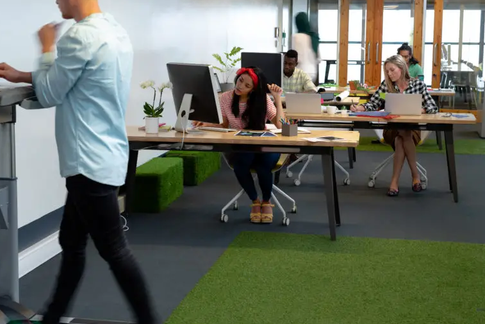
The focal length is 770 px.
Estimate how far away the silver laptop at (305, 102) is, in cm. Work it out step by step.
Opposite edges: (285, 103), (321, 103)
True span ≈ 37.3 cm
Apparent span = 321 - 285 = 36 px
Distance from the camera = focal length * true span / apparent span = 770 * 37.3 / 36 = 797.8 cm
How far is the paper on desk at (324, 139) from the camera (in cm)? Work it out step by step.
Opposite edges: (305, 139), (342, 138)
True span ≈ 28.1 cm
Apparent span = sqrt((342 - 305)^2 + (139 - 138)^2) = 37 px
Distance from the camera = focal length * true span / apparent span = 770 * 28.1 / 37 = 584.8 cm
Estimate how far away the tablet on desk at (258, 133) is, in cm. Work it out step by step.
Opposite edges: (236, 133), (275, 134)
True span ≈ 30.9 cm
Apparent span = sqrt((275 - 236)^2 + (134 - 133)^2) = 39 px
Distance from the camera = focal length * true span / apparent span = 770 * 30.9 / 39 = 610.1 cm
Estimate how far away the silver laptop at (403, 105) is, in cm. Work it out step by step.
Opposite edges: (384, 103), (422, 104)
True span ≈ 36.7 cm
Apparent span = sqrt((422 - 384)^2 + (104 - 103)^2) = 38 px
Distance from the camera = focal length * true span / apparent span = 770 * 36.7 / 38 = 743.7 cm
